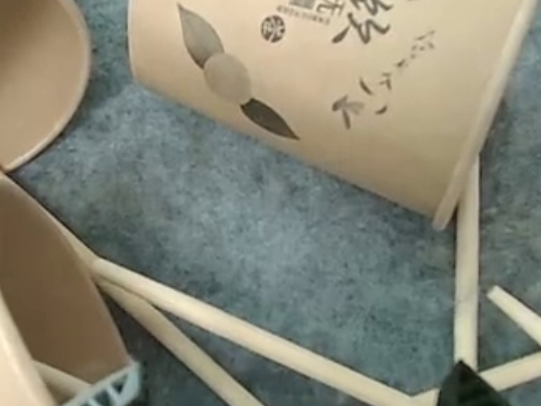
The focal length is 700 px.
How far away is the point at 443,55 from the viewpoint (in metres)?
0.14

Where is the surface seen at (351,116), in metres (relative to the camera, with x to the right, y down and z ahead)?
(0.017, -0.018, 0.151)

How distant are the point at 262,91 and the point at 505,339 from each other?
90 millimetres

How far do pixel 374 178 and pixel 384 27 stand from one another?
1.35 inches

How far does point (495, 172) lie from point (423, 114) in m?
0.06

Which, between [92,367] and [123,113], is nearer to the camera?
[92,367]

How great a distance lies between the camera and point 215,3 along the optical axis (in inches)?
6.18

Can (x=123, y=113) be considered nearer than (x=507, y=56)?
No

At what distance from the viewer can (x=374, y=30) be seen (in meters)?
0.14

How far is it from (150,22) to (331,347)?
9.2cm

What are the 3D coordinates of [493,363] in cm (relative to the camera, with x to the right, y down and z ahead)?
(5.7, 4.1, 18.2)

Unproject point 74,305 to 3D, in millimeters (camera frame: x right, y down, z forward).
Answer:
(-49, 25, 172)

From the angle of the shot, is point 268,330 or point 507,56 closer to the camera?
point 507,56

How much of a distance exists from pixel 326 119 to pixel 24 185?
0.09 metres

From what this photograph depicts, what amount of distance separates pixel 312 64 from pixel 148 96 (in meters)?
0.07

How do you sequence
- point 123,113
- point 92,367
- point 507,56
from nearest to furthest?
1. point 507,56
2. point 92,367
3. point 123,113

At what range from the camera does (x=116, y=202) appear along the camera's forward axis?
194 mm

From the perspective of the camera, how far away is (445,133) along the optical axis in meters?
0.14

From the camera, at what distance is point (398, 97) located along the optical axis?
14.5 centimetres

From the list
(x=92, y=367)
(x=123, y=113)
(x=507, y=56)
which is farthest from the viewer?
(x=123, y=113)

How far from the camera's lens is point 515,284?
0.19 metres

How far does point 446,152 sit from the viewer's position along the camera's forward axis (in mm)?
145

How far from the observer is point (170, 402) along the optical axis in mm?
176
